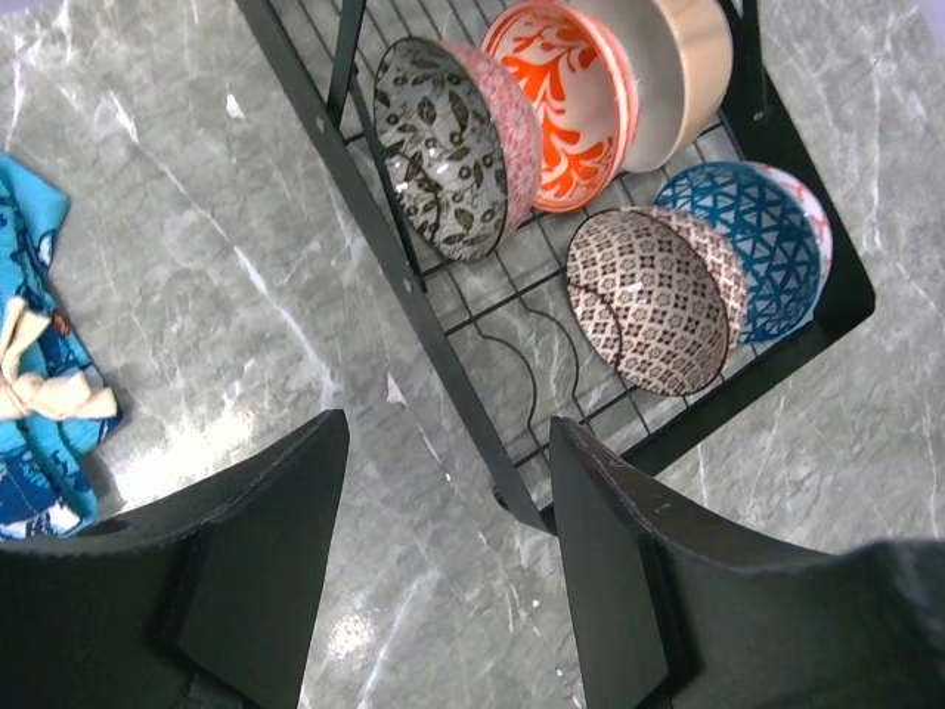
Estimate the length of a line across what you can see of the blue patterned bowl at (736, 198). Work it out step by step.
Real size ~ 10.9 cm
Edge pixels: (703, 164), (801, 324)
Apparent size = sqrt((801 - 703)**2 + (324 - 164)**2) = 188 px
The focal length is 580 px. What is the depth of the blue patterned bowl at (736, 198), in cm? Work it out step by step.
Distance = focal length * real size / apparent size = 580 * 10.9 / 188 = 33.6 cm
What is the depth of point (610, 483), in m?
0.097
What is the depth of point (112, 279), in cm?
31.6
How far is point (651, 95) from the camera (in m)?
0.314
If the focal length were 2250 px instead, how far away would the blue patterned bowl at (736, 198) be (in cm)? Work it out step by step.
Distance = focal length * real size / apparent size = 2250 * 10.9 / 188 = 130.5 cm
